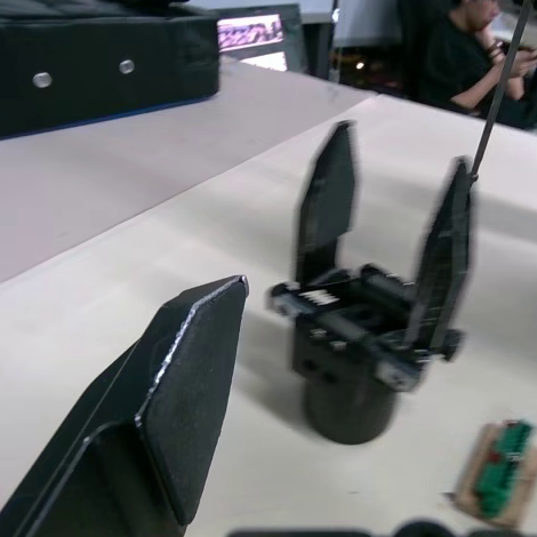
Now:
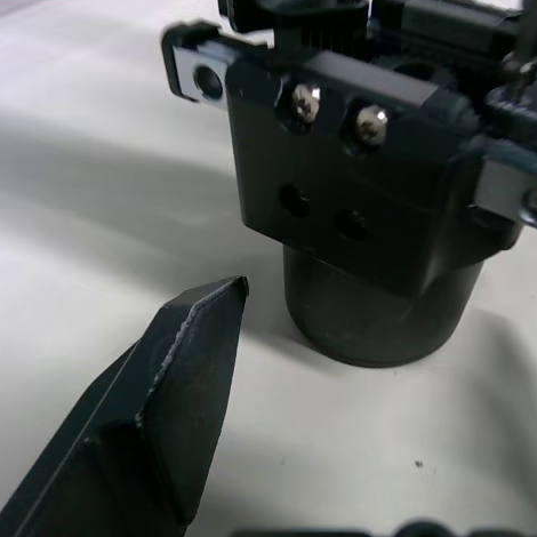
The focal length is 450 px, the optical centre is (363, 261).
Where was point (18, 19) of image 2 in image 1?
[166, 201]
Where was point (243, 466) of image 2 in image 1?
[272, 484]
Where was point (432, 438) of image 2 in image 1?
[364, 486]
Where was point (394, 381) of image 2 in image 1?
[351, 456]
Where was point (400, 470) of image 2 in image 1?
[345, 498]
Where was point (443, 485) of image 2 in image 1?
[364, 508]
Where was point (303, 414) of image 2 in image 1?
[303, 465]
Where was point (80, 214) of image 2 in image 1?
hidden
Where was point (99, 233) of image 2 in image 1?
hidden
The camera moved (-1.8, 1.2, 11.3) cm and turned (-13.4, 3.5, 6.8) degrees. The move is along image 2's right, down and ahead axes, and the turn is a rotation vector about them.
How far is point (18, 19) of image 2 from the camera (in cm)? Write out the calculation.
Match in image 1: (166, 201)
Lens distortion: small
Without the rotation = (166, 201) rotated by (13.4, -3.5, -6.8) degrees = (107, 113)
Shift in y = 113 - 19 = 94 px
Pixels from centre = 113 - 261 = -148 px
Depth = (focal length × move down - pixels from centre × move ahead) / shift = (450 × 1.2 - (-148) × 11.3) / 94 = (540 - (-1672.4)) / 94 = 2212.4 / 94 = 23.5 cm
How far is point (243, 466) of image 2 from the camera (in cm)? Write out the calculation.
Match in image 1: (272, 484)
Lens distortion: small
Without the rotation = (272, 484) rotated by (13.4, -3.5, -6.8) degrees = (271, 376)
Shift in y = 376 - 466 = -90 px
Pixels from centre = 376 - 261 = 115 px
Depth = (focal length × move down - pixels from centre × move ahead) / shift = (450 × 1.2 - 115 × 11.3) / (-90) = (540 - 1299.5) / (-90) = -759.5 / (-90) = 8.4 cm
